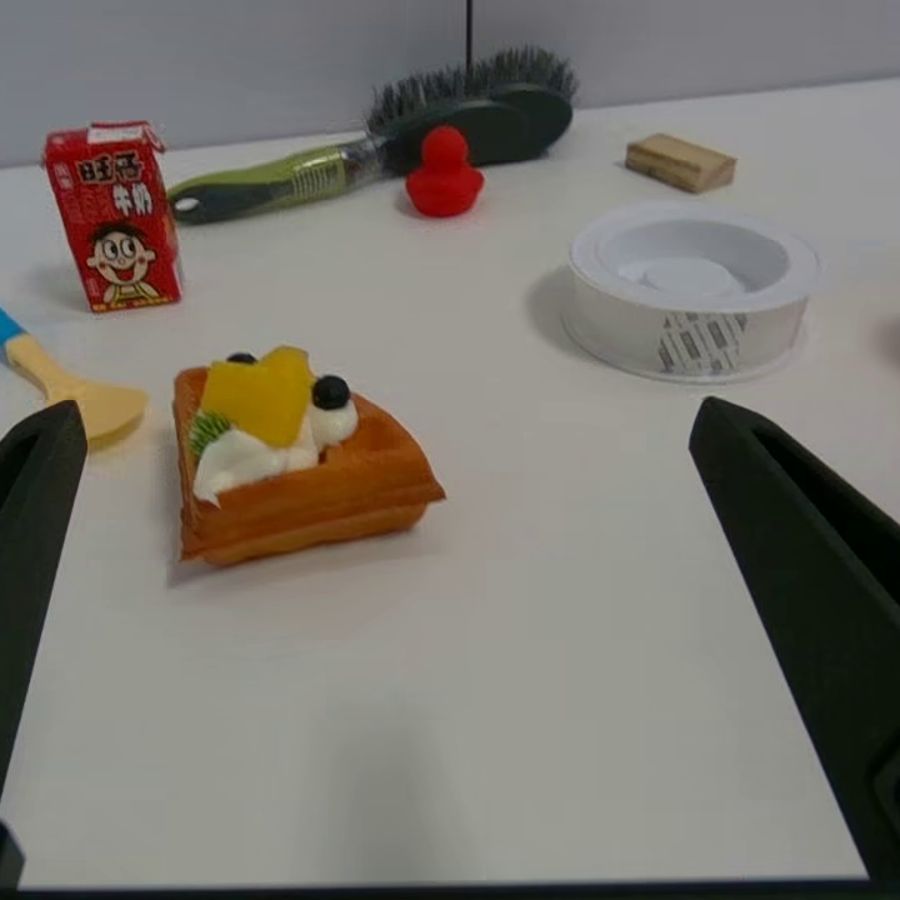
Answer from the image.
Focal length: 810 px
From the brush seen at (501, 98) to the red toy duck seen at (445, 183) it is 9.2 centimeters.
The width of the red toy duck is 4.0 centimeters.
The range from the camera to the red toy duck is 46.9 centimeters.
